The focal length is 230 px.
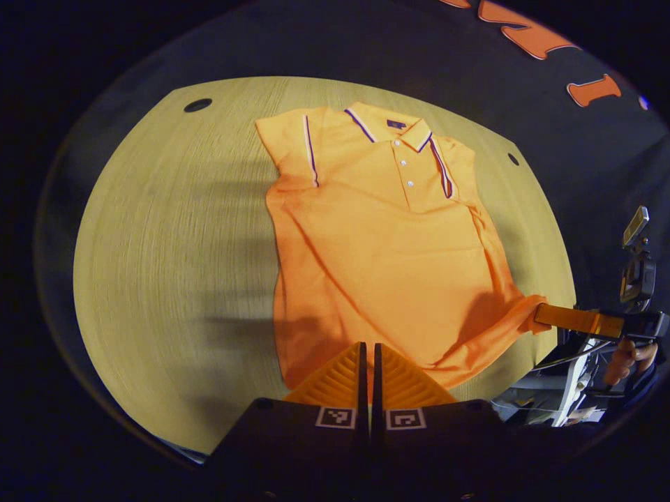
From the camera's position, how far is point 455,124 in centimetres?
42.9

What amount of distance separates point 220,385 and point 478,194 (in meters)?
0.501

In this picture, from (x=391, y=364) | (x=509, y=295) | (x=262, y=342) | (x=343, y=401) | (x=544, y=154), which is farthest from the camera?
(x=544, y=154)

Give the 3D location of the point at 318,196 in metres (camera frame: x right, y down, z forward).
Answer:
(-0.020, -0.072, 0.251)

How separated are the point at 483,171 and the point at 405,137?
0.682 feet

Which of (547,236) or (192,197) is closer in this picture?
(192,197)

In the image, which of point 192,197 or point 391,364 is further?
point 192,197

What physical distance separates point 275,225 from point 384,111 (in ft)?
1.148

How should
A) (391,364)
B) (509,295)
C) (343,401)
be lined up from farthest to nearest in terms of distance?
(509,295), (391,364), (343,401)

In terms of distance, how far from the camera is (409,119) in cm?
36.5

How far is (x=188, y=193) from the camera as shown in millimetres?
218

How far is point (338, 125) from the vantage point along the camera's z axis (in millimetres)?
309

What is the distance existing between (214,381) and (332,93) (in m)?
0.555

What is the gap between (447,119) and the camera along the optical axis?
427mm

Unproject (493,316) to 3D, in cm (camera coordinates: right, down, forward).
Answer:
(23.0, 11.3, 25.7)

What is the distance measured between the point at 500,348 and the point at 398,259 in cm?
21.3

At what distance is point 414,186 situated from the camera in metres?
0.301

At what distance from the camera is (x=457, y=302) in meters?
0.250

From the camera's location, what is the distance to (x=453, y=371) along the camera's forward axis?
0.211m

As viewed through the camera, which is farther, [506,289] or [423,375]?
[506,289]

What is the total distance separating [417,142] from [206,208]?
1.153 feet

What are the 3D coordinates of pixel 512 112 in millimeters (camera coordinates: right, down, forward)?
(519, -506, 391)

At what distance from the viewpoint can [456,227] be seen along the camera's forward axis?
0.292m
